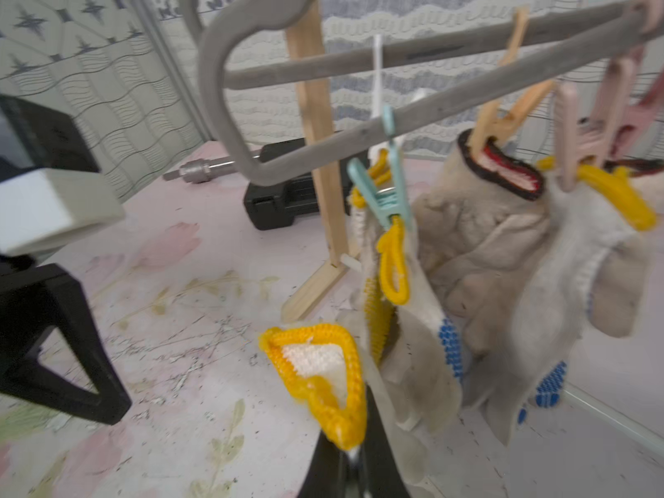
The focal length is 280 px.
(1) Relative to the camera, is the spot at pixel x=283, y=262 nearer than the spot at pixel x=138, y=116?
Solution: Yep.
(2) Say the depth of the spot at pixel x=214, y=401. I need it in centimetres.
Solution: About 31.3cm.
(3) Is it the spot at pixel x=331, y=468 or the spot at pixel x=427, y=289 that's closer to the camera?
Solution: The spot at pixel x=331, y=468.
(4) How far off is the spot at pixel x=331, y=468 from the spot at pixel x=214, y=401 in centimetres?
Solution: About 30.0cm.
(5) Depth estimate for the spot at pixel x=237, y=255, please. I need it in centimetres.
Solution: About 46.4cm.
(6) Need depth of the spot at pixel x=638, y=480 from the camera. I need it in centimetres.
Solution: About 20.1cm.
